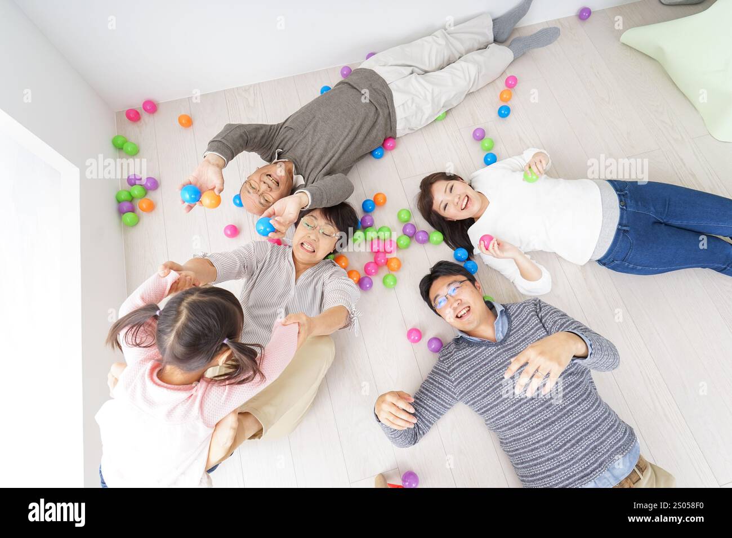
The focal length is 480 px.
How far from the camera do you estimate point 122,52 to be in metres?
1.91

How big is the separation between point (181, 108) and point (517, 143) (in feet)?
4.91

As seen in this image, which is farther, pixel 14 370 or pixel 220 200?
pixel 220 200

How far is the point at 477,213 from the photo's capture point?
175 centimetres

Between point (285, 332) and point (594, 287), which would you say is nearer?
point (285, 332)

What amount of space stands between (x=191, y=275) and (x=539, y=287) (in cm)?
113

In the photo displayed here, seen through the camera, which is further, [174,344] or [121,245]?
[121,245]

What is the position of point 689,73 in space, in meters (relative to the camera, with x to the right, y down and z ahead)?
(1.28, -0.78, 1.91)

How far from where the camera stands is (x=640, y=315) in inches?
67.3

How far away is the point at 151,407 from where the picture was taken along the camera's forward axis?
3.69 feet

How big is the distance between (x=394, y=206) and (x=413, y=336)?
0.56 metres

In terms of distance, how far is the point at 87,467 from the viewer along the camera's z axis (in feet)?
4.79

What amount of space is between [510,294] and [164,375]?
120 centimetres

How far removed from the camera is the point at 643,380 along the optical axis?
5.31ft

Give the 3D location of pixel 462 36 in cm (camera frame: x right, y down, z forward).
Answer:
(41, -99, 206)

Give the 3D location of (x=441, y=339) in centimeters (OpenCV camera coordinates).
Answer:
(27, 25, 173)

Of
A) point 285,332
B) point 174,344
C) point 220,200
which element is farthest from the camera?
point 220,200

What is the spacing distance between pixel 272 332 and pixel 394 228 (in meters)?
0.69

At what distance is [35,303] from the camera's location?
1495 mm

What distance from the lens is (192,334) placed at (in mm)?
1065

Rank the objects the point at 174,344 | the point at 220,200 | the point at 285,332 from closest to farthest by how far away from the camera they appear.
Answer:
the point at 174,344, the point at 285,332, the point at 220,200

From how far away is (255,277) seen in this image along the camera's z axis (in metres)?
1.69

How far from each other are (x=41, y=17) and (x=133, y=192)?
2.20 ft
